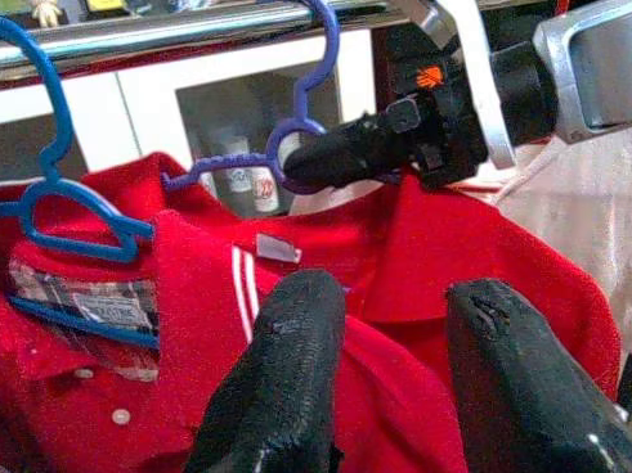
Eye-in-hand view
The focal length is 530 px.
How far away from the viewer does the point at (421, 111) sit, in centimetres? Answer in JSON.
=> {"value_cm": 22.8}
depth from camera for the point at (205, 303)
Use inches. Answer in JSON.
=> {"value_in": 8.6}
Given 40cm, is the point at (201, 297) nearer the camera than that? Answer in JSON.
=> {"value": true}
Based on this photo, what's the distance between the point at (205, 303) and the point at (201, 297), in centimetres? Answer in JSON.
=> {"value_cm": 0.3}
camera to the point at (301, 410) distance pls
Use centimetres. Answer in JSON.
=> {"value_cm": 6.2}
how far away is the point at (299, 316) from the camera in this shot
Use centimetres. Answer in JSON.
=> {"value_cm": 7.7}
